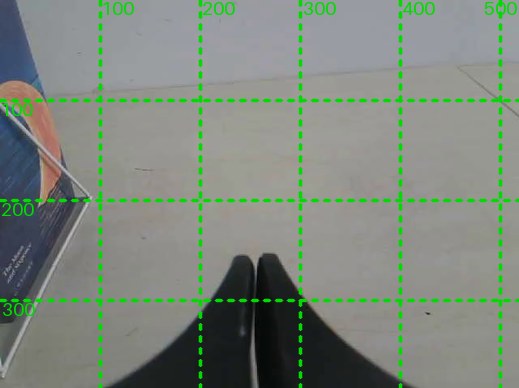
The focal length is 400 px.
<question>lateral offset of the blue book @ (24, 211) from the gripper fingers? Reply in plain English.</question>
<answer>Best guess: 186 millimetres to the left.</answer>
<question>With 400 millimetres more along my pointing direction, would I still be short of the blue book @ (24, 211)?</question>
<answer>no</answer>
